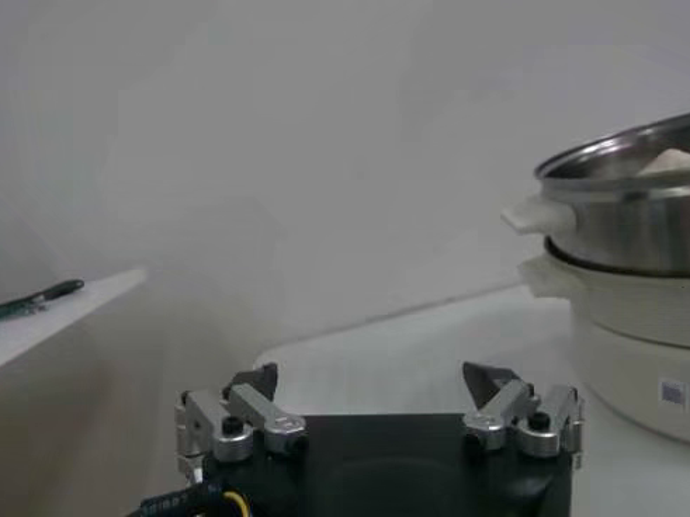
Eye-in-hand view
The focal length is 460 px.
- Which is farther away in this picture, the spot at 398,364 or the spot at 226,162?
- Looks like the spot at 226,162.
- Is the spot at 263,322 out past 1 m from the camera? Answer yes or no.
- No.
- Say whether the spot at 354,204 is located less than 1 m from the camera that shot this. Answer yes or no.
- Yes.
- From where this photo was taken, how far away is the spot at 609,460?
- The camera is 0.361 m from the spot at 609,460.
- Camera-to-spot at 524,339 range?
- The camera is 0.578 m from the spot at 524,339.
